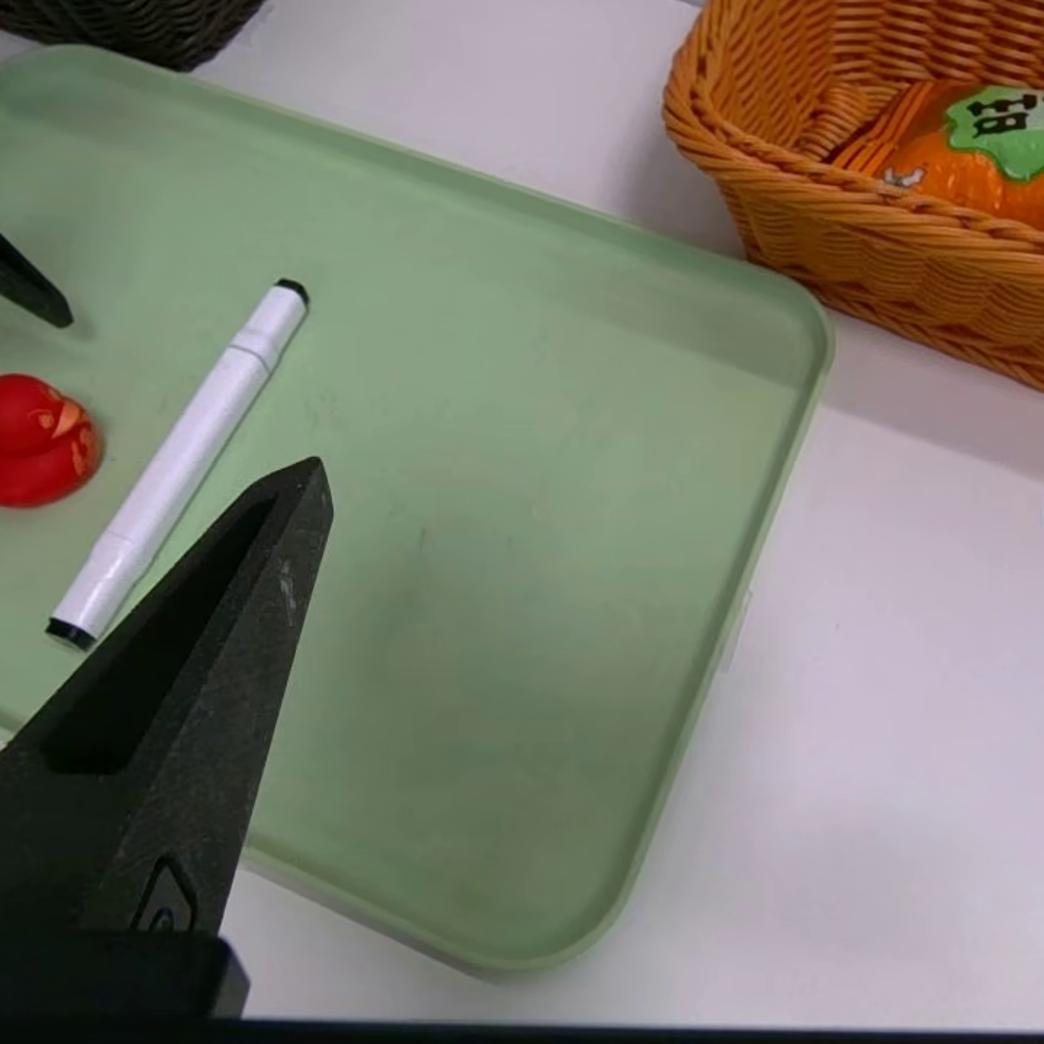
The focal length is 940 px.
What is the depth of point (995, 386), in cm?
36.4
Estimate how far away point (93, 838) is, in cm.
6.5
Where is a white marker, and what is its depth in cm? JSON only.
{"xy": [123, 553], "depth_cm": 30.0}
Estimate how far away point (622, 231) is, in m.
0.381
